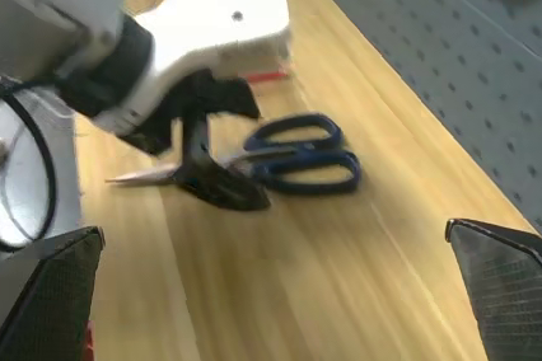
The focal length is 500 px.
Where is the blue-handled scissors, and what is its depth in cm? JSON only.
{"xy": [267, 159], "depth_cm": 38.6}
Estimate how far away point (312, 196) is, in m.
0.358
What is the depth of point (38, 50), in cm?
24.5
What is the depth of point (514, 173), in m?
0.368
